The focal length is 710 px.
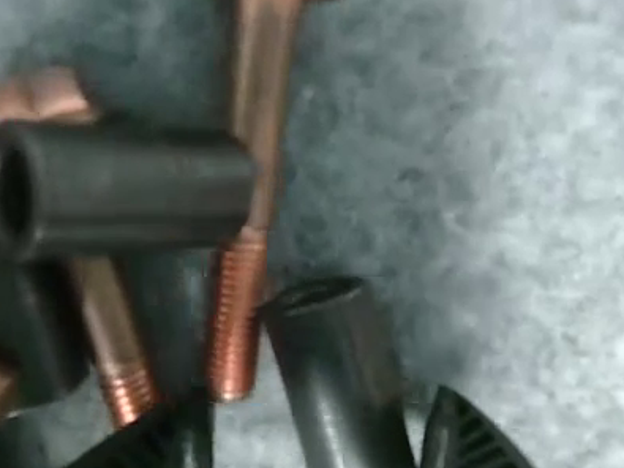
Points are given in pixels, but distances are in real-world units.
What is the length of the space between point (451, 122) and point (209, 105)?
4.0 centimetres

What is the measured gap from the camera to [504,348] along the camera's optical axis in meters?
0.13

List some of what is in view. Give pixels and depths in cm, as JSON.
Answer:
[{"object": "dark sleeve", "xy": [337, 389], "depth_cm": 10.8}, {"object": "crosswise sleeve", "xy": [122, 190], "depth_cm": 9.0}]

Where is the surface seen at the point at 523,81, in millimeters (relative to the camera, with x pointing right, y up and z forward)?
(34, 25, 122)

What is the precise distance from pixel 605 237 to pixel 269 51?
67mm

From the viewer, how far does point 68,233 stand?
0.284ft

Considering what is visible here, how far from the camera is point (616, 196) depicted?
0.13 m

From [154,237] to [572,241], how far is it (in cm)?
7.3

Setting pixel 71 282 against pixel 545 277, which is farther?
pixel 545 277

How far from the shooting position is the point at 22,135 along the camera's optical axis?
0.09 meters

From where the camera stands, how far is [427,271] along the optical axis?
0.12m

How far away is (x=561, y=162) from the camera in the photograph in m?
0.12

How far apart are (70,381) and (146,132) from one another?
0.04m

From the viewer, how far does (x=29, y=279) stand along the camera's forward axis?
102 millimetres

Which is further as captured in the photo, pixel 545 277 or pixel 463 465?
pixel 545 277

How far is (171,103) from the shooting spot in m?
0.11

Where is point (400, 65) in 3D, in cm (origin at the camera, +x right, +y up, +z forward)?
(1.4, 2.7, 11.8)
